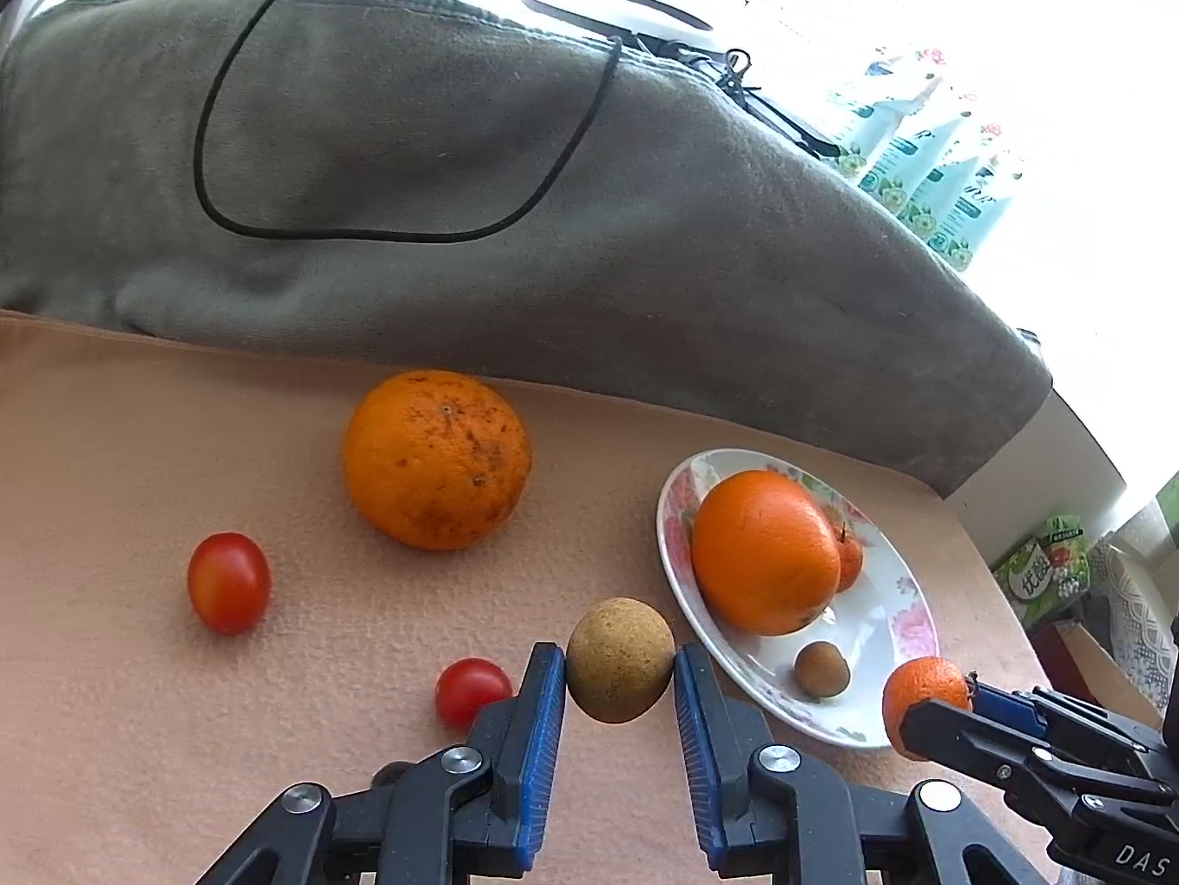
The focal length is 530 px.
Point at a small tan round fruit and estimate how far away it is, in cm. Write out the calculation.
Position in the image: (622, 643)
Endpoints: (608, 723), (629, 600)
Size in the image = sqrt((629 - 608)^2 + (723 - 600)^2) = 125 px
Actual size: about 2.9 cm
Depth = focal length * actual size / size in the image = 530 * 2.9 / 125 = 12.3 cm
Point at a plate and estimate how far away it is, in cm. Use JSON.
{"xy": [879, 624], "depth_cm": 27.4}
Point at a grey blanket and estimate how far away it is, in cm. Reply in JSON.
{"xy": [700, 267], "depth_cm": 23.5}
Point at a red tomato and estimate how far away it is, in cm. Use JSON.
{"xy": [227, 572], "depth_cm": 13.3}
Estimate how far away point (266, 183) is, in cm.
15.2
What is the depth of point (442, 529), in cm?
18.1
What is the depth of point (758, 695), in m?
0.183
